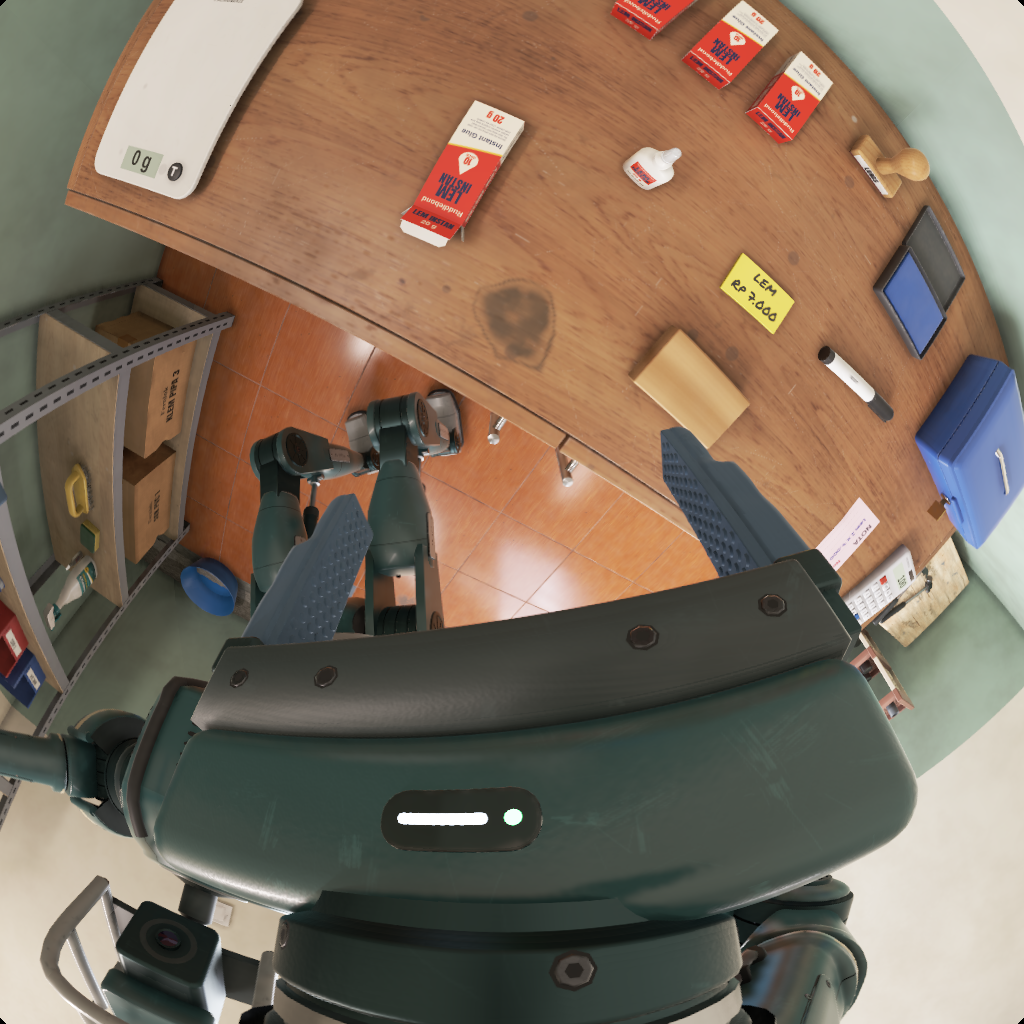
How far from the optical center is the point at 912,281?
262 millimetres

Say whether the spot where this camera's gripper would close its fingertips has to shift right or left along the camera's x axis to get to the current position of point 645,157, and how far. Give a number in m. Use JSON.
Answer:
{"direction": "right", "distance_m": 0.091}

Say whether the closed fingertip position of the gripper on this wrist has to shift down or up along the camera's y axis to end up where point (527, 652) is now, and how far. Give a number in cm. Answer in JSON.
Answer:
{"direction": "down", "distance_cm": 3.0}

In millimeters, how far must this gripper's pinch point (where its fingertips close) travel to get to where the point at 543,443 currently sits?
1173

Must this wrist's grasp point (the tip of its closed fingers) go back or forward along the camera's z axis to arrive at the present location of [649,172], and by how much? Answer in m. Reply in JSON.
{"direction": "forward", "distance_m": 0.073}

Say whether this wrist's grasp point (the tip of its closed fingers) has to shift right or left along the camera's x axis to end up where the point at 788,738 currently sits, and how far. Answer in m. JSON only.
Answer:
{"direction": "right", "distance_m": 0.034}

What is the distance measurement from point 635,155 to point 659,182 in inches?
1.02

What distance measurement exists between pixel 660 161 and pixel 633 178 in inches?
2.30

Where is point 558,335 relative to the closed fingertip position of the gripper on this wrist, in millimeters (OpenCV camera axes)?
(40, -135, 182)

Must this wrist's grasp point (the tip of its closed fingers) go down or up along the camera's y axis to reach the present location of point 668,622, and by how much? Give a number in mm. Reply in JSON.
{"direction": "down", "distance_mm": 26}

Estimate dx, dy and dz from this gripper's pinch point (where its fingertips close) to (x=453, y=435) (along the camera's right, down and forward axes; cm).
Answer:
(-15.8, -19.9, 101.1)

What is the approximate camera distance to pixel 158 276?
93.2 centimetres

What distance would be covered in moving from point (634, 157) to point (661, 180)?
2.6 cm

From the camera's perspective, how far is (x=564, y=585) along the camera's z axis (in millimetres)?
1619

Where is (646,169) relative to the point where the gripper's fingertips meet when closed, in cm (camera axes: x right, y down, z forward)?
(9.5, -22.7, 7.2)

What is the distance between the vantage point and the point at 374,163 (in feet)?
0.82

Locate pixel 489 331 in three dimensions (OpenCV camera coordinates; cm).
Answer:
(-1.8, -14.7, 33.2)

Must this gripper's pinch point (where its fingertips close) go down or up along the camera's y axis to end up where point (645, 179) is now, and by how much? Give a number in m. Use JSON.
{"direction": "up", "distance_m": 0.233}

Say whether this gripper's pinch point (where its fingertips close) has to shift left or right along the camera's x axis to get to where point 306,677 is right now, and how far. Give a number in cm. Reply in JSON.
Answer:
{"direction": "left", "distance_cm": 3.3}

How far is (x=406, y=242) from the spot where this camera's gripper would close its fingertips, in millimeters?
258
